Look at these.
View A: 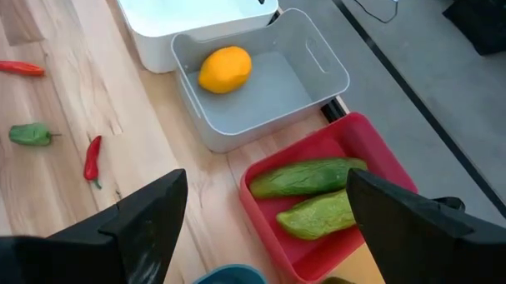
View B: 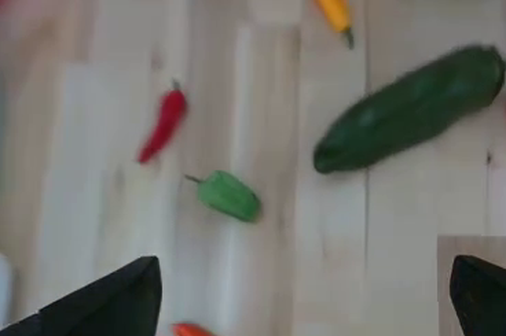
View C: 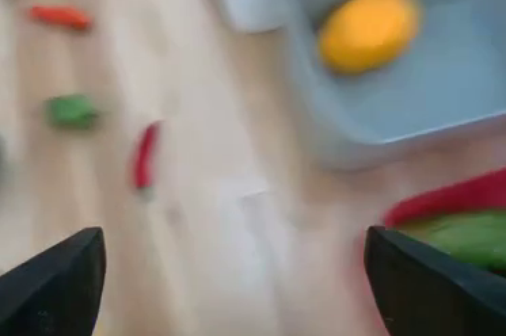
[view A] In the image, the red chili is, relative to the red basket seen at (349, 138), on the left.
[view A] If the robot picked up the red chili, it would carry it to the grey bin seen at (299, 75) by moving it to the right in the frame.
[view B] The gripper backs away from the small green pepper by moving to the right.
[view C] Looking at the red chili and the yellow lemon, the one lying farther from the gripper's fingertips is the red chili.
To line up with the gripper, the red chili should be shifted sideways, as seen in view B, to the right.
